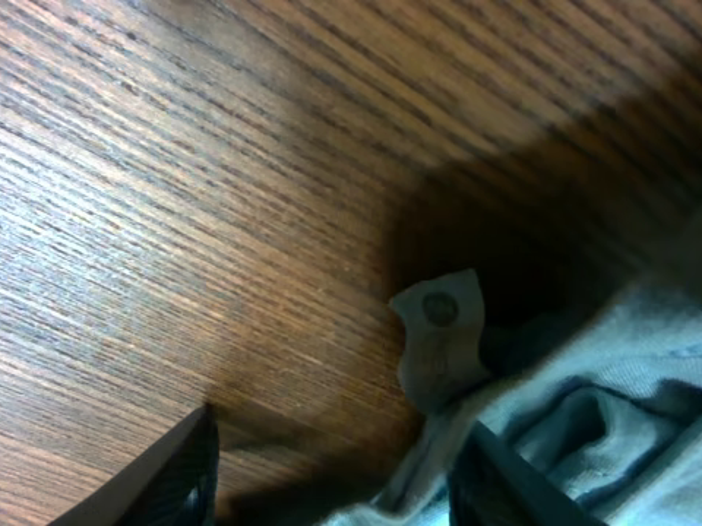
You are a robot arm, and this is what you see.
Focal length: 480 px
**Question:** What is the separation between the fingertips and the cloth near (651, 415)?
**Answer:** 0.059 m.

